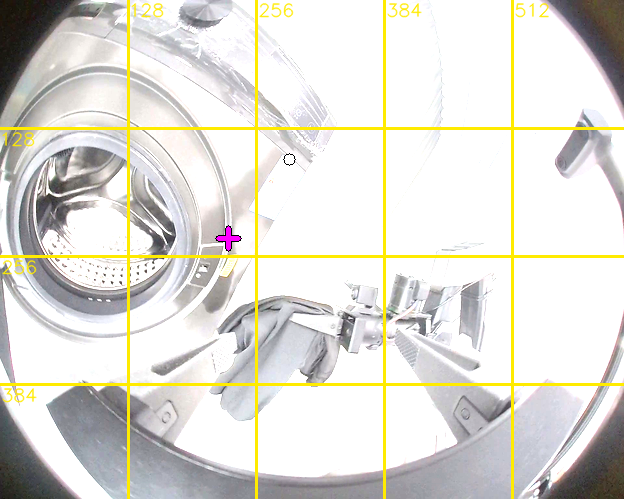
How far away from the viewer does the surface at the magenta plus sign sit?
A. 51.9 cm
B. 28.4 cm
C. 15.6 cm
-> B
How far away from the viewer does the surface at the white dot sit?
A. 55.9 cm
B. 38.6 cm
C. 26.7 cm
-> C
